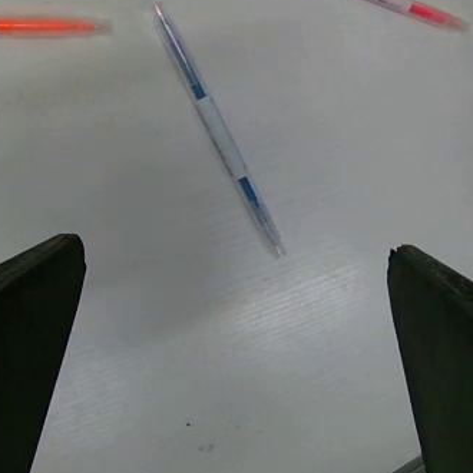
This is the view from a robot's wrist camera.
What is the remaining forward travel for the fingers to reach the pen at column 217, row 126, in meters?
Roughly 0.137 meters ahead of the tips.
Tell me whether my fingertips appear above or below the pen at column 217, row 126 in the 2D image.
The fingertips appear below the pen at column 217, row 126 in the 2D image.
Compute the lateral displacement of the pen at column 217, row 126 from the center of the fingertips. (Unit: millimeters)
Probably 16 millimeters to the left.
